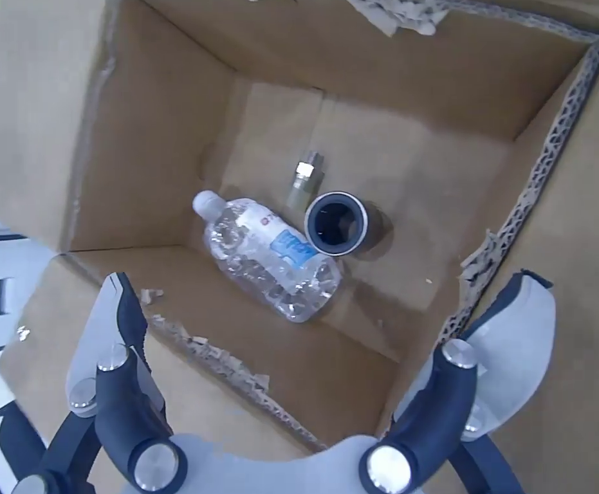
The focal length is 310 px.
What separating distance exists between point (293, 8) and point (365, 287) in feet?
0.797

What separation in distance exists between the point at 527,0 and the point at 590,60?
0.035 m

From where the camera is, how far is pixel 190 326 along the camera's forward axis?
0.776 ft

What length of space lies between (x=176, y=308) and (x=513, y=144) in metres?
0.303

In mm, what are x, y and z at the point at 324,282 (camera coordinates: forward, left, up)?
(295, -22, -37)

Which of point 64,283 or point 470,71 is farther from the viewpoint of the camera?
point 64,283

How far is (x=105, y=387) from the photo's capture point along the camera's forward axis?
2.88 inches

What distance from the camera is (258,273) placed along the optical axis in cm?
31.6

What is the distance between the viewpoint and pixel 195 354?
0.210 m

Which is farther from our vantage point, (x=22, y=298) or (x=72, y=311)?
(x=22, y=298)

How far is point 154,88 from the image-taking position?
0.273 metres

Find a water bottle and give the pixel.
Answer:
(268, 257)

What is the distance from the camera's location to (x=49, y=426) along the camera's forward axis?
0.224 metres

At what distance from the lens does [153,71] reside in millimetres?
264

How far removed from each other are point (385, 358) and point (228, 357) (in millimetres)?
162

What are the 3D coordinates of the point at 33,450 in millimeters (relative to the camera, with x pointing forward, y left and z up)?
(1007, 939, -726)

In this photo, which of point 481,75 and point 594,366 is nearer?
point 594,366

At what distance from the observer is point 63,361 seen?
0.754 feet
